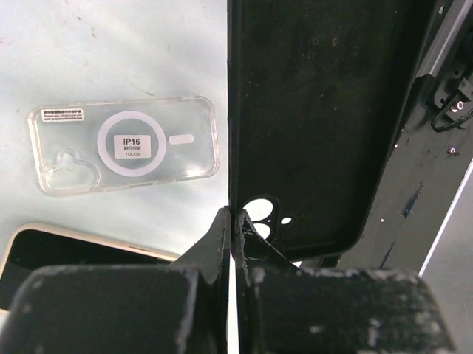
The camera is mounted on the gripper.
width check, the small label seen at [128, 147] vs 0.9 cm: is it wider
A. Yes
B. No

A.

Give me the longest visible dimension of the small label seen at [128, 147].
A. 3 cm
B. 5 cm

A.

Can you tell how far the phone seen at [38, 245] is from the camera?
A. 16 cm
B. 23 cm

B.

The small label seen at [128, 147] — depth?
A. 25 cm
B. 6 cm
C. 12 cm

A.

